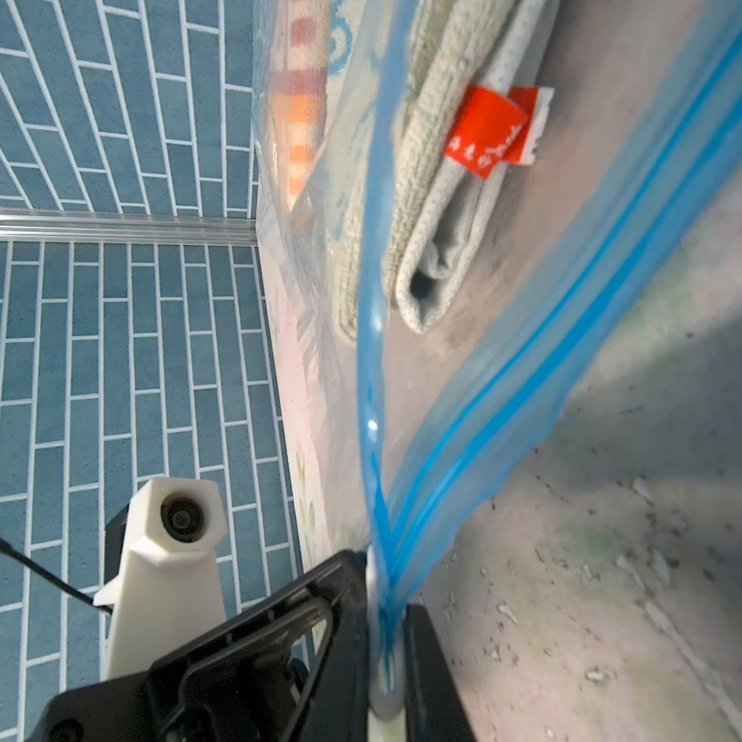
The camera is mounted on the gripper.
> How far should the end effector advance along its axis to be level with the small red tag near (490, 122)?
~4.7 centimeters.
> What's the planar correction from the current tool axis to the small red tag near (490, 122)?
Right: 2.4 centimeters, up: 9.5 centimeters.
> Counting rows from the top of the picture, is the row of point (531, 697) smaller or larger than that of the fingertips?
Larger.
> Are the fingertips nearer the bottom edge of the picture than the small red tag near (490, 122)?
Yes.
